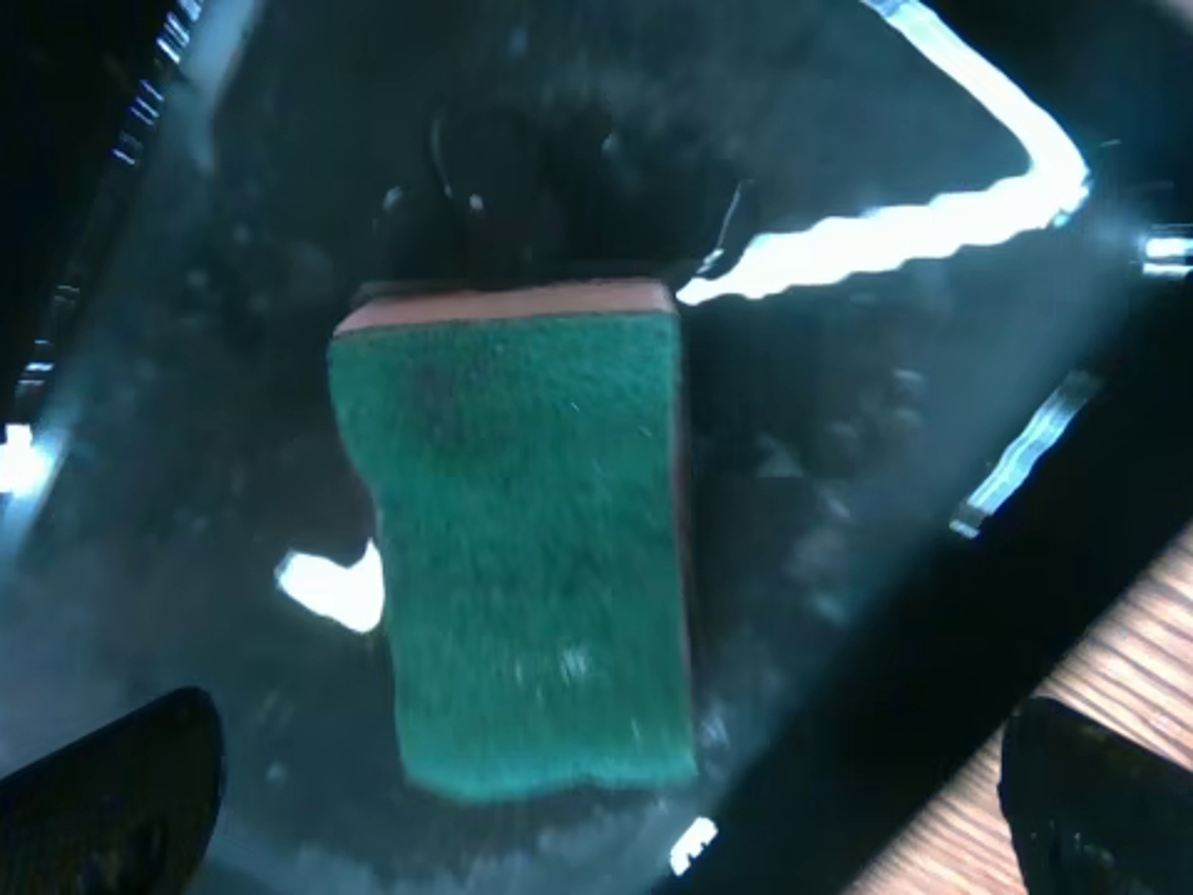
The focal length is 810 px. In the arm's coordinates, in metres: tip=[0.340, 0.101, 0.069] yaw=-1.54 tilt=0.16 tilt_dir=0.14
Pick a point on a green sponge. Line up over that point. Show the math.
Green sponge: pixel (503, 394)
Spot straight below the gripper: (613, 573)
Error right in the picture ≈ -0.017 m
Error up in the picture ≈ 0.031 m
Picture right, in the arm's axes = (cos(yaw), sin(yaw)) = (cos(-1.54), sin(-1.54)) = (0.031, -1.000)
Picture up, in the arm's axes = (-sin(yaw), cos(yaw)) = (1.000, 0.031)
Move = error right × picture right + error up × picture up = -0.017 × (0.031, -1.000) + 0.031 × (1.000, 0.031) = (0.030, 0.018) m
Target = tip + move = (0.340, 0.101) + (0.030, 0.018) = (0.370, 0.119) m
Length of the move = √(0.030² + 0.018²) = 0.035 m
Lined up already (within 0.02 m)? 0.035 ≥ 0.02, so no
